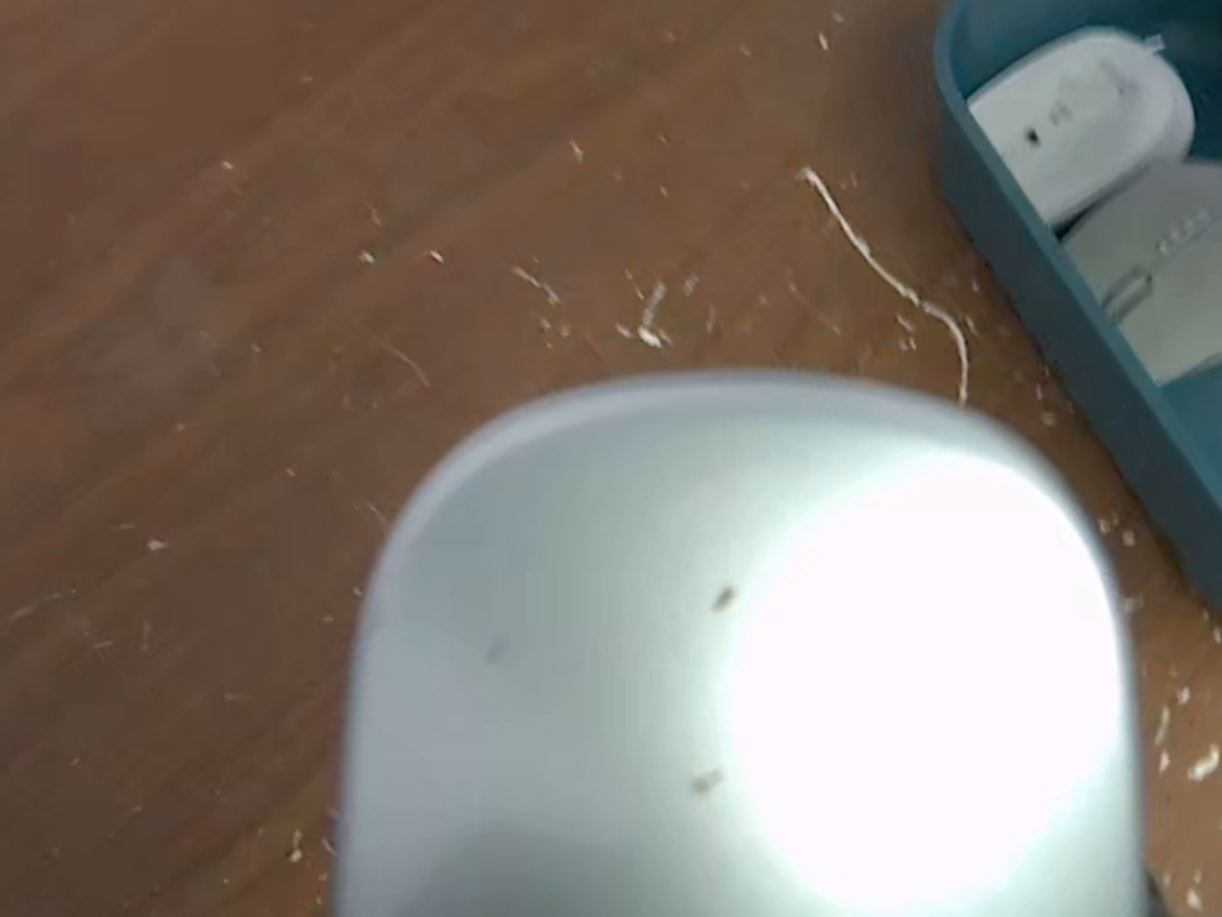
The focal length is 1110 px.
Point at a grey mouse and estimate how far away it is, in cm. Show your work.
Location: (739, 815)
Endpoints: (335, 852), (1140, 852)
Size in the image = 1140 − 335 = 805 px
Real size ≈ 5.3 cm
Distance from the camera = focal length × real size ÷ size in the image = 1110 × 5.3 ÷ 805 = 7.3 cm
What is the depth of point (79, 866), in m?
0.324
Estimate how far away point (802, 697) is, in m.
0.073
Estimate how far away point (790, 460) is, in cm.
7.5
